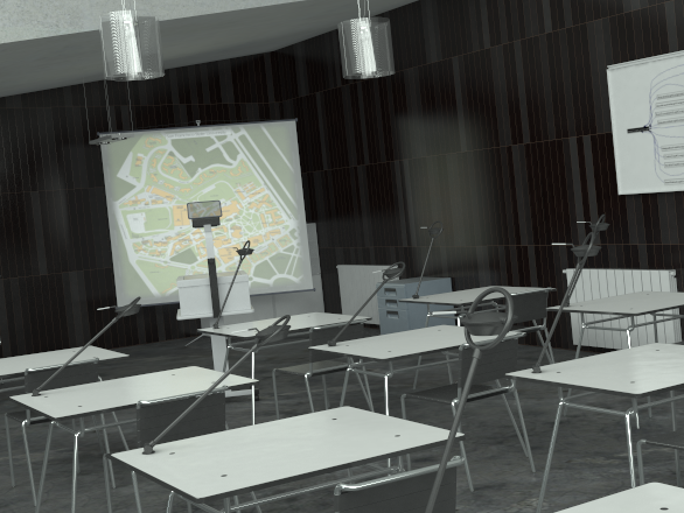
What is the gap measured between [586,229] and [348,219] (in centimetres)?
354

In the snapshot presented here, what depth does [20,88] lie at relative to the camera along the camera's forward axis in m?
10.0

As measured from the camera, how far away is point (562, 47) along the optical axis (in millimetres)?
8325

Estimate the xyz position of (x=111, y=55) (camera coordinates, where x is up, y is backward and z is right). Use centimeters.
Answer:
(118, -601, -135)

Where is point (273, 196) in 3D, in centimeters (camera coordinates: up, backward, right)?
(63, -1072, -71)

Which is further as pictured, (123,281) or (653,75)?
(123,281)

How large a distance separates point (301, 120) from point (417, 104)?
223 centimetres

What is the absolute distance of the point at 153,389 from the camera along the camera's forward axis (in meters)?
4.48

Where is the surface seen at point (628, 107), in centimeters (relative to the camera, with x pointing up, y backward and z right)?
(112, -776, 216)

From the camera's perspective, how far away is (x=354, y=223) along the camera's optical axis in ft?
36.8

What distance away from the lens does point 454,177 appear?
966 cm

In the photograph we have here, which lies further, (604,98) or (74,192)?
(74,192)

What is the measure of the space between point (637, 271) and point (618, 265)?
0.29 meters

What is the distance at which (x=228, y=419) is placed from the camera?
6987 mm

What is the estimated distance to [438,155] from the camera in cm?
983

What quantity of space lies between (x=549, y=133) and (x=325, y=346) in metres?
3.94

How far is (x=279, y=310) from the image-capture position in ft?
38.1

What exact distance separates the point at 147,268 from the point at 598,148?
4773 mm

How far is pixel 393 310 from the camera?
9.76 m

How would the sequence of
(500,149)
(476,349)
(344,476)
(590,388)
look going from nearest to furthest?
(476,349) → (590,388) → (344,476) → (500,149)

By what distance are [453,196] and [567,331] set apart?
179 centimetres

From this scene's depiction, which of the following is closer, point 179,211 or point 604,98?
point 604,98

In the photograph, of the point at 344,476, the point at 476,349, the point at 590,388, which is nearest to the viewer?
the point at 476,349
